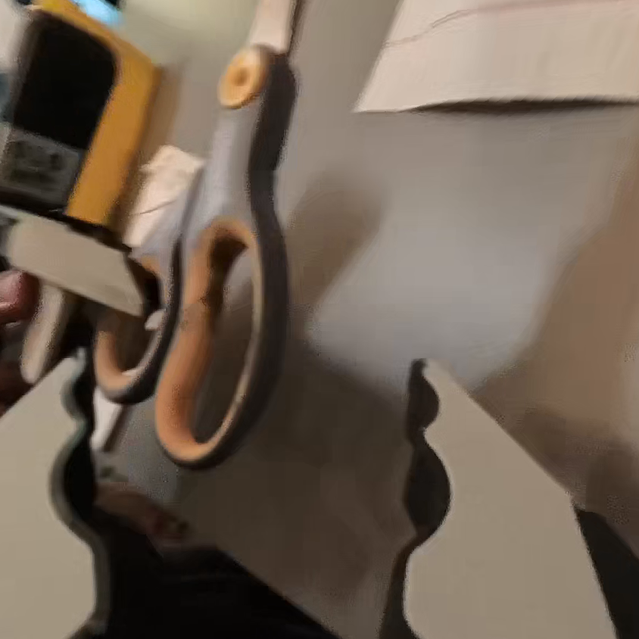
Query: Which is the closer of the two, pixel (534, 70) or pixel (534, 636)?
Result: pixel (534, 636)
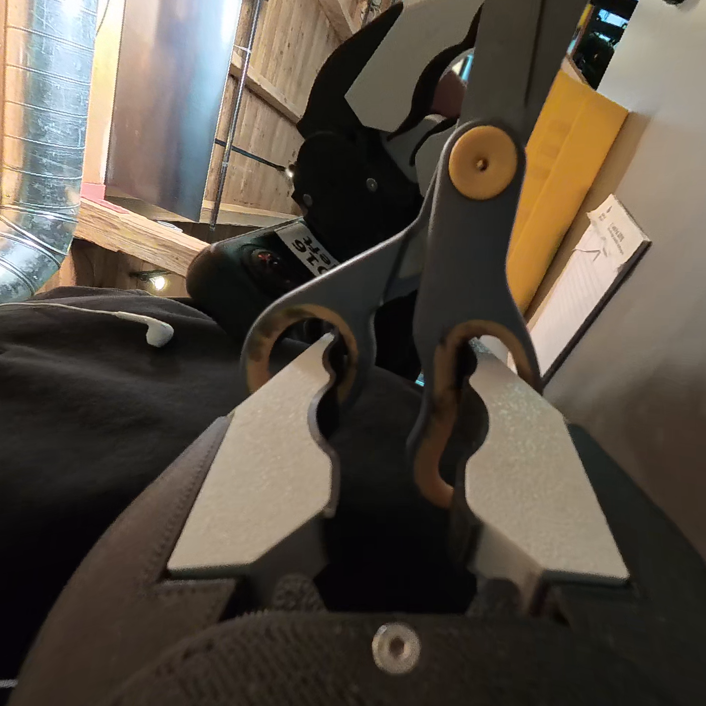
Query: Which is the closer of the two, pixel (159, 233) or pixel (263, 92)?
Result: pixel (159, 233)
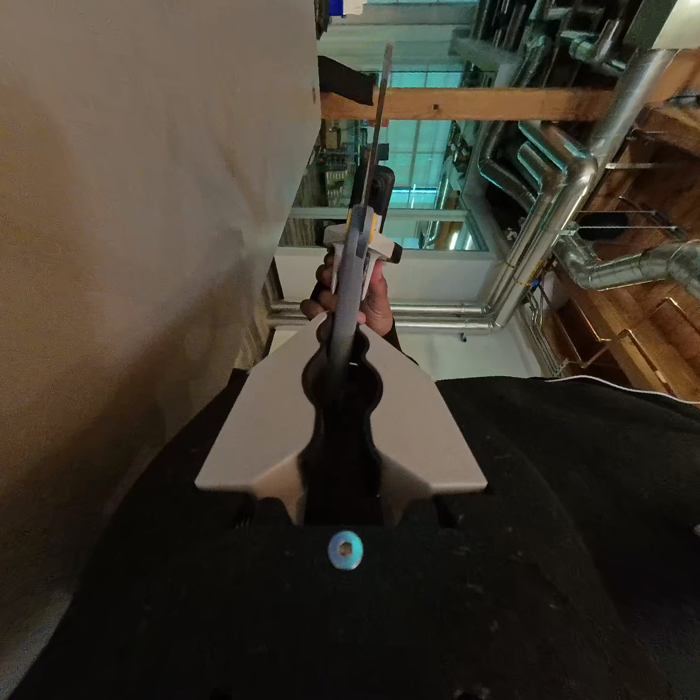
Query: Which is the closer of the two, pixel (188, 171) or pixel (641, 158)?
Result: pixel (188, 171)
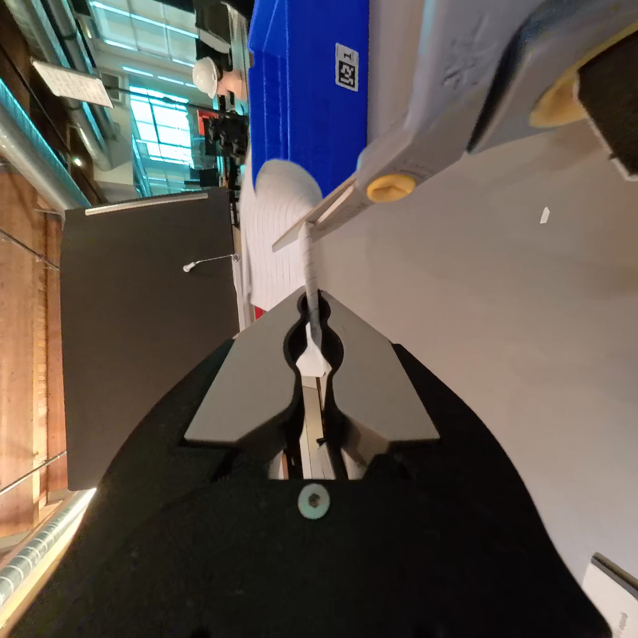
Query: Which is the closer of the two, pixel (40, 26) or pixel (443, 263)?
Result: pixel (443, 263)
